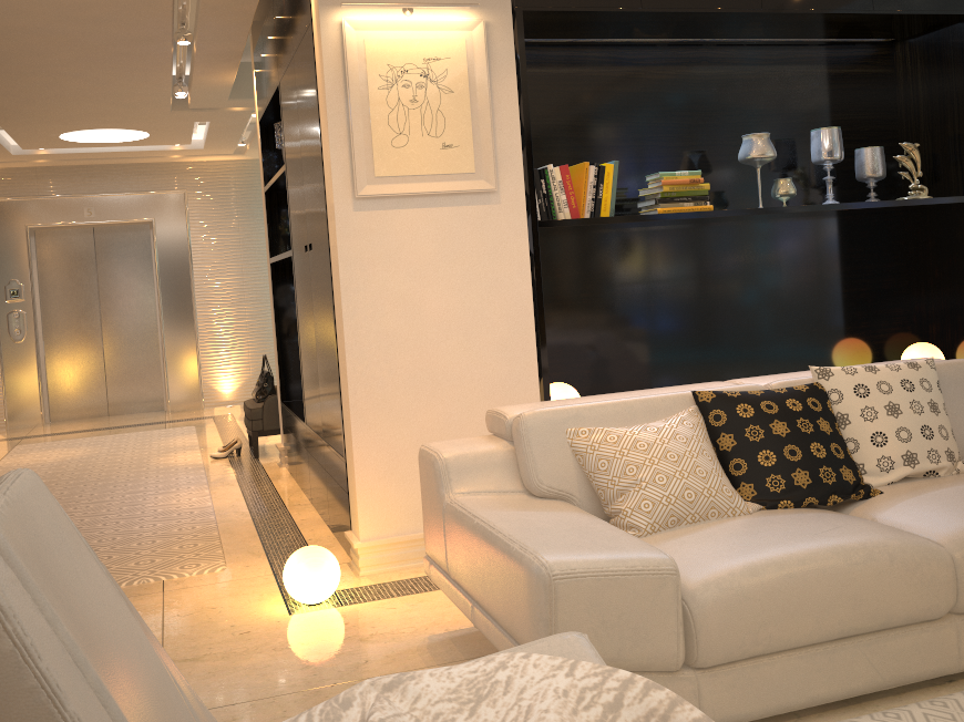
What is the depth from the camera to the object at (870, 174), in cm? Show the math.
Edge pixels: (867, 146), (872, 201)
Physical size parallel to the image plane ≈ 29.4 cm
Apparent size = √((872 − 867)² + (201 − 146)²) = 55 px
Focal length ≈ 980 px
Depth = focal length × physical size / apparent size = 980 × 29.4 / 55 = 523.9 cm
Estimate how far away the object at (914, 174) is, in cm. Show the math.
Edge pixels: (908, 142), (914, 198)
Physical size parallel to the image plane ≈ 29.0 cm
Apparent size = √((914 − 908)² + (198 − 142)²) = 56 px
Depth = focal length × physical size / apparent size = 980 × 29.0 / 56 = 507.5 cm
